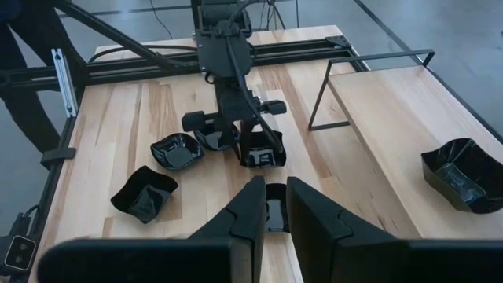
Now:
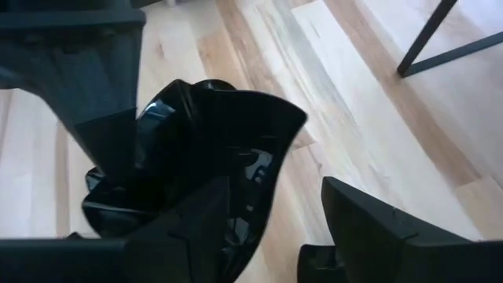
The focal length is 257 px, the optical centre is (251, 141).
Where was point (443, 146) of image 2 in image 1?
[319, 161]
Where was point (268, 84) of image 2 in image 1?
hidden
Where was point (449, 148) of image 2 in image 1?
[322, 162]
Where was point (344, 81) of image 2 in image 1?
[283, 127]
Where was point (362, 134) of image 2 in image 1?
[286, 150]
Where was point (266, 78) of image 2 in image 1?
hidden
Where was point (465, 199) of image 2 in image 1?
[323, 182]
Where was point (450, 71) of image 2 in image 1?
[331, 131]
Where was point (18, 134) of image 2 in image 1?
[110, 123]
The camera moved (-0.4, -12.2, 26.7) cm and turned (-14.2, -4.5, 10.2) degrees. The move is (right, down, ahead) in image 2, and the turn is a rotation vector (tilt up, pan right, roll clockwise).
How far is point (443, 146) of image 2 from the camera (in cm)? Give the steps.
In image 1: (319, 161)
Lens distortion: small
Corrected for the turn = (319, 161) rotated by (14.2, 4.5, -10.2) degrees = (339, 82)
Shift in x = 339 − 443 = -104 px
Pixels from centre = 339 − 251 = 88 px
Depth = (focal length × move right − pixels from centre × move ahead) / shift = (257 × (-0.4) − 88 × 26.7) / (-104) = (-102.8 − 2349.6) / (-104) = -2452.4 / (-104) = 23.6 cm
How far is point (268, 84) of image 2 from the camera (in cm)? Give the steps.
In image 1: hidden, so can't triangulate
Depth by eye ≈ 28.9 cm
